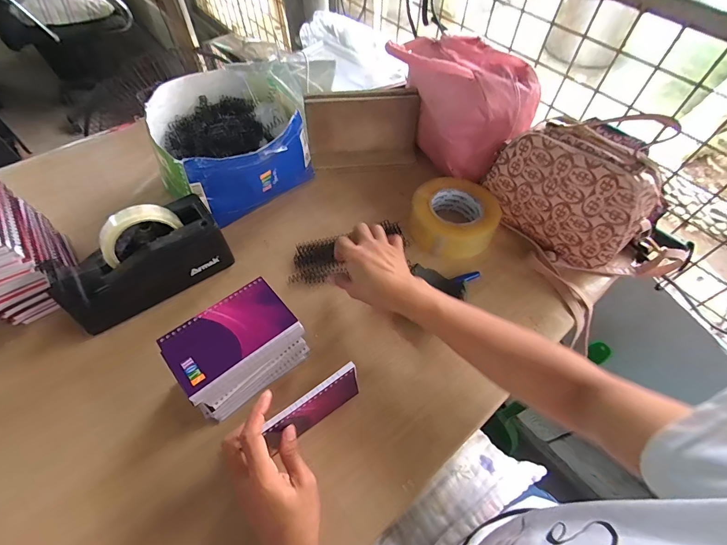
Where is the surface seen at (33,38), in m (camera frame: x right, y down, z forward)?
(-1.807, -1.285, 1.972)

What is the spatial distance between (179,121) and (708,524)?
2.465ft

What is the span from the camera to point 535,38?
1.938 ft

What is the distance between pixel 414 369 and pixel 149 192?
54.6 cm

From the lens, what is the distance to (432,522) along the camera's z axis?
0.496m

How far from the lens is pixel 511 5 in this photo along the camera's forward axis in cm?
59.0

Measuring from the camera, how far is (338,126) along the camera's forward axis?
645 mm

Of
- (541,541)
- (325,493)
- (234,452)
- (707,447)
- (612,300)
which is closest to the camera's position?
(707,447)

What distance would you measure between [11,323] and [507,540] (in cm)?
63.7

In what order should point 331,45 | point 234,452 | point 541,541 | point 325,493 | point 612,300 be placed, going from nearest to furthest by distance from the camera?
point 541,541 < point 234,452 < point 325,493 < point 612,300 < point 331,45

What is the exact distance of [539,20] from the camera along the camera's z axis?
1.872 ft

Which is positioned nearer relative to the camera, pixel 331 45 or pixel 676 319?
pixel 676 319

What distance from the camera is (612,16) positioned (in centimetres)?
51.2

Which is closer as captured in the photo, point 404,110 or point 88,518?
point 88,518

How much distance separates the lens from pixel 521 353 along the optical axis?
0.358 m

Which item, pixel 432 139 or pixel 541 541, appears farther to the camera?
pixel 432 139

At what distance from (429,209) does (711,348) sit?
23.28 inches

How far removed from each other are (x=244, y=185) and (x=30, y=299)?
1.049 feet

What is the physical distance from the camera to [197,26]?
1667 millimetres

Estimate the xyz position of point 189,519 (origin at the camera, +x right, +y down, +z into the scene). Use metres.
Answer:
(-0.176, 0.250, 0.360)

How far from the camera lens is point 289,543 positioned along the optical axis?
0.302 meters

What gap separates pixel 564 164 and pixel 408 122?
29.0 cm

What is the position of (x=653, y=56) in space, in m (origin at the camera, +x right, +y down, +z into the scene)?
(0.431, -0.321, 0.525)
